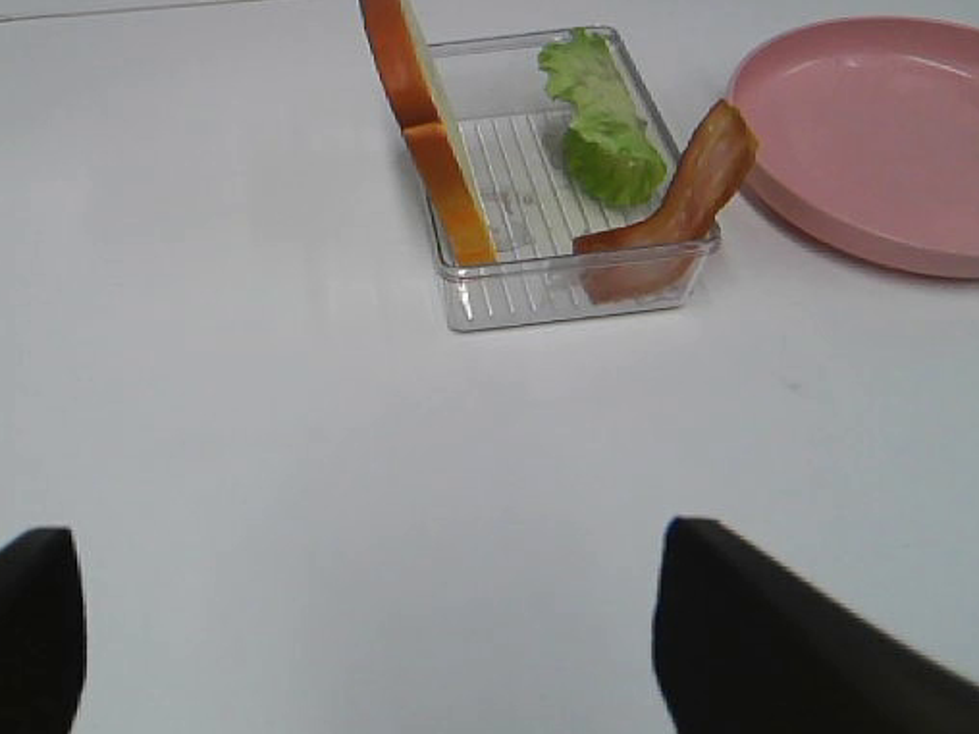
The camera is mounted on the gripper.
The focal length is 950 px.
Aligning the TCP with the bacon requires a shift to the right.
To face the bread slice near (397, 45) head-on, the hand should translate nineteen millimetres right and forty-four millimetres up.
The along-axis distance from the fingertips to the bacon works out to three hundred thirty-eight millimetres.
